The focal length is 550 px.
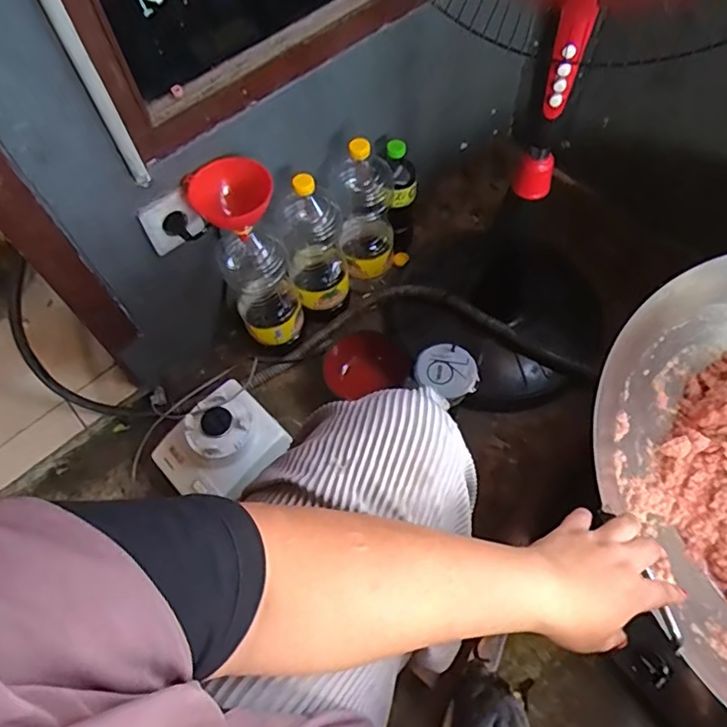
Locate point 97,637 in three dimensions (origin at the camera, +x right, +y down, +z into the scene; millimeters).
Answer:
(-102, 105, 211)

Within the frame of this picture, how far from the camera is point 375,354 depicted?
93.9 centimetres

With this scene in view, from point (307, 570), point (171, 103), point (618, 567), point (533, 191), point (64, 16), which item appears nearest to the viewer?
point (307, 570)

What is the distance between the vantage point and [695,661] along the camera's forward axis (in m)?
0.529

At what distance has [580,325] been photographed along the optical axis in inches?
38.10

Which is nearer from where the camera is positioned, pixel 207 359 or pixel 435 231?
pixel 207 359

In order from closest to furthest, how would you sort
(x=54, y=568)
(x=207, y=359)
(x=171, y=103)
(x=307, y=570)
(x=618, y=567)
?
(x=54, y=568)
(x=307, y=570)
(x=618, y=567)
(x=171, y=103)
(x=207, y=359)

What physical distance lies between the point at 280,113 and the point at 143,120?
194 mm

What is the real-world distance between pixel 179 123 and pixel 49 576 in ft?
1.918

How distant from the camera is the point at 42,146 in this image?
1.853 feet

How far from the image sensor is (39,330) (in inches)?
37.81

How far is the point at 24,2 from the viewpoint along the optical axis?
461mm

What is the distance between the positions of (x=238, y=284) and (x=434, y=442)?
54.2 cm

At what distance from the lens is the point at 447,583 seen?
333mm

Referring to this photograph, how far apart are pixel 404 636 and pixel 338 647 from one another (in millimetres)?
41

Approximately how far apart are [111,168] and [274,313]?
1.043ft

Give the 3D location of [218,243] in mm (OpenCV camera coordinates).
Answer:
(-204, -169, 783)

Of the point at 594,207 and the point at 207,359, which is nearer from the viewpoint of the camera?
the point at 207,359

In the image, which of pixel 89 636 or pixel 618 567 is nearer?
pixel 89 636

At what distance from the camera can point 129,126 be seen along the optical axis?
61.2 centimetres

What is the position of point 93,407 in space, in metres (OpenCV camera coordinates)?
(-0.428, 0.070, 0.881)

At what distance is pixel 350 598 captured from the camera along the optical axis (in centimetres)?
30.8

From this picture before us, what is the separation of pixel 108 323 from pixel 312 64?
1.488 feet
